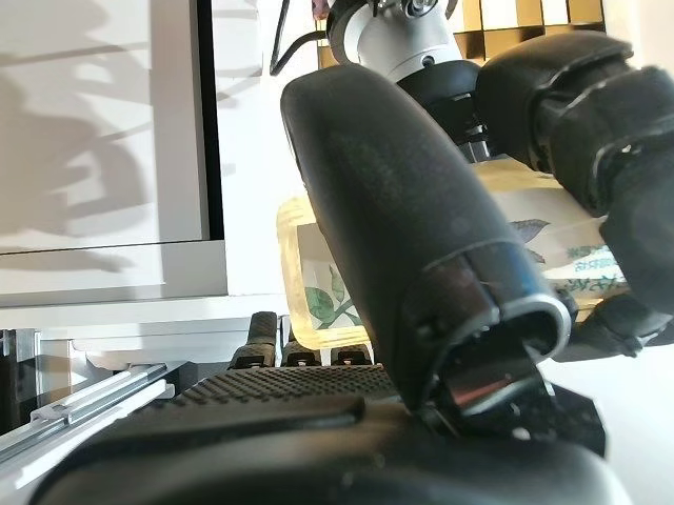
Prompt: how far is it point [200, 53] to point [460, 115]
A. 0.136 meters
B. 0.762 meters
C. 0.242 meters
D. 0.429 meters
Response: C

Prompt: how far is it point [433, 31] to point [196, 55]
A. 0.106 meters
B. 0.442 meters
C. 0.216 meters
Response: C

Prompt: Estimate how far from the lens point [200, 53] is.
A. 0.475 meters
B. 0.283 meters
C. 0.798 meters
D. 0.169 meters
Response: B

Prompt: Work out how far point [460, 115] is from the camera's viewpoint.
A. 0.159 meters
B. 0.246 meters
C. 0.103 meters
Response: A

